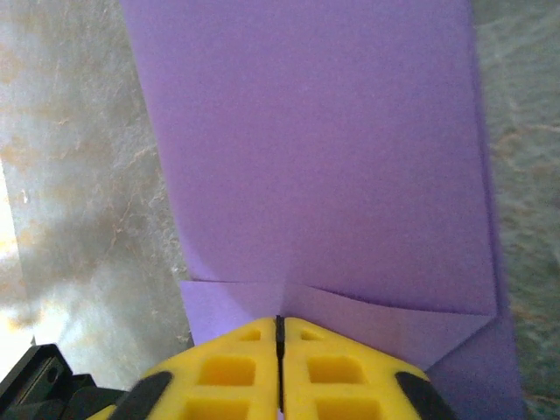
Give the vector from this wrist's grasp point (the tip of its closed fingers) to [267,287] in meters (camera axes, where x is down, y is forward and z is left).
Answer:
(-0.012, 0.005, 0.005)

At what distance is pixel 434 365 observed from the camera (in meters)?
0.066

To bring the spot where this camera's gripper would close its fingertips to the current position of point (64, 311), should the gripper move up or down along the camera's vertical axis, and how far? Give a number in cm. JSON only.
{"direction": "down", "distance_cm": 6.6}

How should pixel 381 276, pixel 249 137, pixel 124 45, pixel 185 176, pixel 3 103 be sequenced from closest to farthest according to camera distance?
pixel 381 276
pixel 249 137
pixel 185 176
pixel 124 45
pixel 3 103

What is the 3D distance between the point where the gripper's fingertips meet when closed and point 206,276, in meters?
0.042

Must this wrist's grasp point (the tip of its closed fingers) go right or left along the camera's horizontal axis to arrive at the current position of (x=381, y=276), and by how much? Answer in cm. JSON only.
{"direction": "right", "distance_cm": 2.0}

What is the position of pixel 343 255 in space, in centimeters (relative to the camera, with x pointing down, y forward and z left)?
(1.1, 7.8, -1.4)

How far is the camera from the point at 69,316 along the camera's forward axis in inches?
12.31

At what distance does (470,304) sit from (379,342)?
0.074ft

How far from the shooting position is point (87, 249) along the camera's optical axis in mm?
231

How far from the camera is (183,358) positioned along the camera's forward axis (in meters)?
0.070

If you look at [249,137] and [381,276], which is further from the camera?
[249,137]

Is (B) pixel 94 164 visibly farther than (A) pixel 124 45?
Yes

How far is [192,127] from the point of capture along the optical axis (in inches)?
4.49

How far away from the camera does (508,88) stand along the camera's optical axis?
5.1 centimetres

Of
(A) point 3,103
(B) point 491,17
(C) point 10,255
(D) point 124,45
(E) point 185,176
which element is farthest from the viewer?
(C) point 10,255

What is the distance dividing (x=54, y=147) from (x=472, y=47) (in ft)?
0.938

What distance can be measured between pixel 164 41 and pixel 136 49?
0.024m

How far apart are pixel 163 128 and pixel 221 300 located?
0.222 ft

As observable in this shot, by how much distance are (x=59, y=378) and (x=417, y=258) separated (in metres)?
0.167

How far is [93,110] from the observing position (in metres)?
0.181

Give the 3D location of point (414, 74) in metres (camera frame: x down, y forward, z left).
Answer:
(-0.024, 0.061, -0.023)

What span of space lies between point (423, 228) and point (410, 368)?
0.027m

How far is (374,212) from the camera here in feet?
0.233

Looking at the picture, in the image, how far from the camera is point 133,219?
6.48 inches

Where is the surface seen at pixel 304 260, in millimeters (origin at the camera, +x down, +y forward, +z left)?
(14, 87, -5)

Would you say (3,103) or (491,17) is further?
(3,103)
